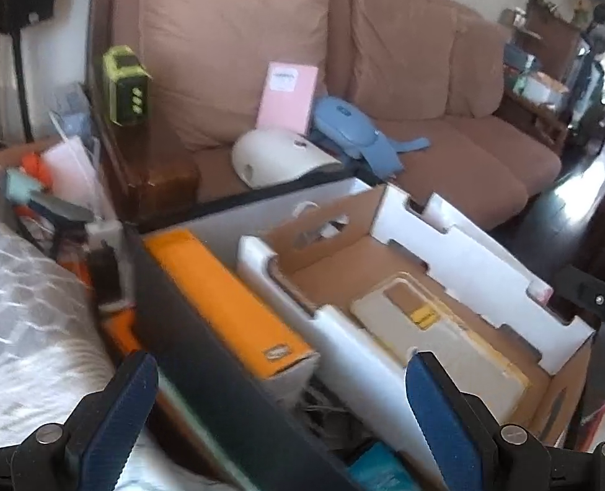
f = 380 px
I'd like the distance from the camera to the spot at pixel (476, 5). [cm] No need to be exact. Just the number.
172
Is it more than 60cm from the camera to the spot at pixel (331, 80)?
yes
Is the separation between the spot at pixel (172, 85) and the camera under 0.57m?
no
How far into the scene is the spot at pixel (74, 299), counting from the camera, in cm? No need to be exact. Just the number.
28
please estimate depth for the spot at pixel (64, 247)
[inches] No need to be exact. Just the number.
21
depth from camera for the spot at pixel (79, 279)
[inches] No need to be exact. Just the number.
12
